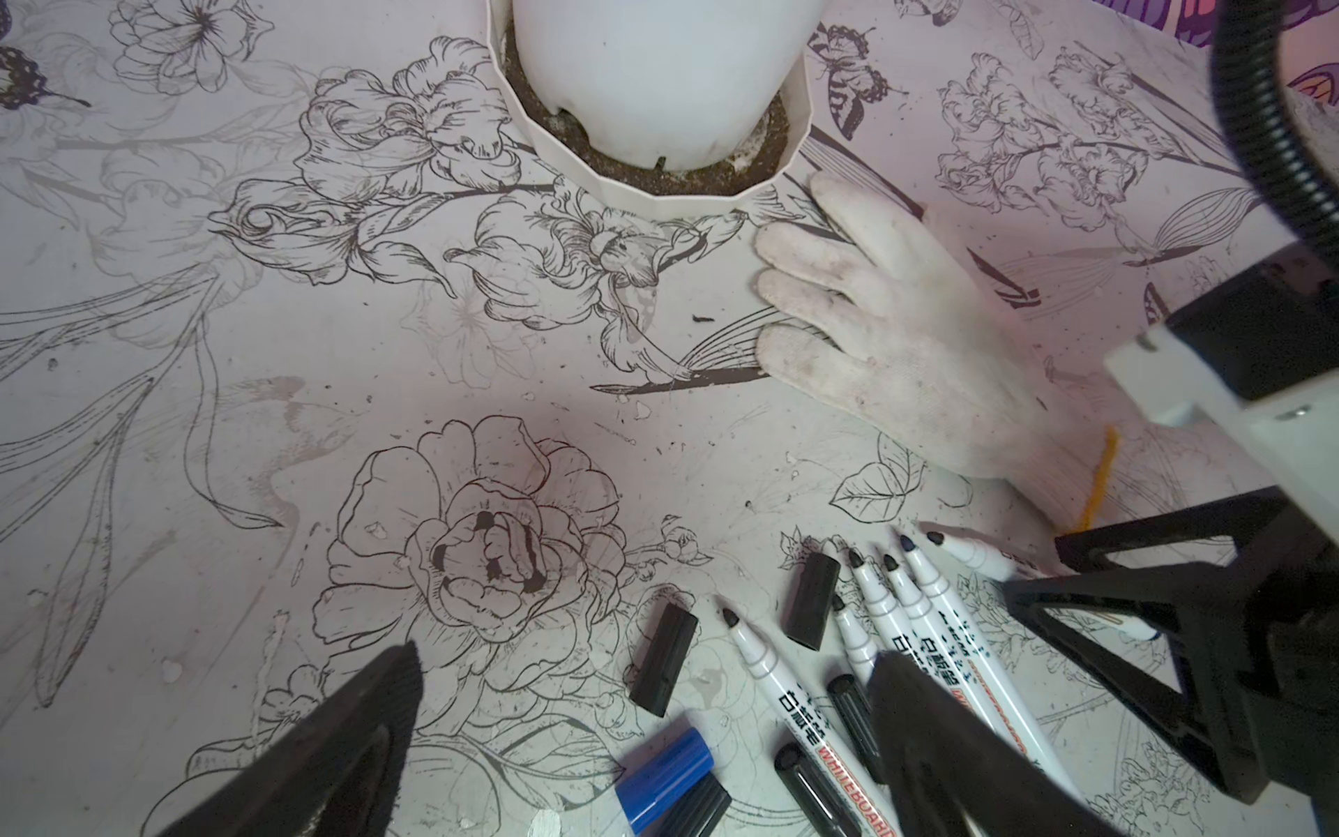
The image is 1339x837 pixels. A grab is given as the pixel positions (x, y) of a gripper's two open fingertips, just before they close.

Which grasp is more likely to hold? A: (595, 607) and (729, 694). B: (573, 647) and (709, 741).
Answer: A

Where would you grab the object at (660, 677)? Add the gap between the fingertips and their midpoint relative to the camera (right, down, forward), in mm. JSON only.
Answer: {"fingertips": [[620, 631], [702, 677]], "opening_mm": 36, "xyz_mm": [5, 87, 178]}

